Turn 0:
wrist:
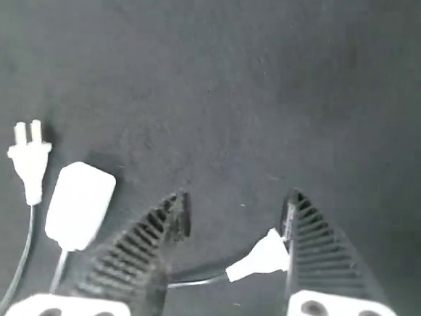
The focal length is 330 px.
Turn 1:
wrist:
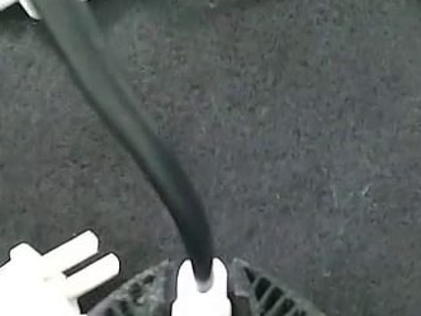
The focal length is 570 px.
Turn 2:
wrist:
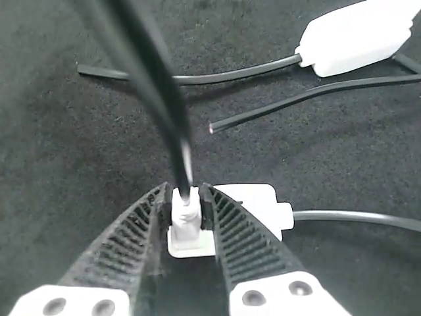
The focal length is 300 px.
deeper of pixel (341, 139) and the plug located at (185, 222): pixel (341, 139)
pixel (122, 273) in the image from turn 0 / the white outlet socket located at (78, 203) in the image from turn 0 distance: 125 millimeters
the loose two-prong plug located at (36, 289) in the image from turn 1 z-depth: 137 millimeters
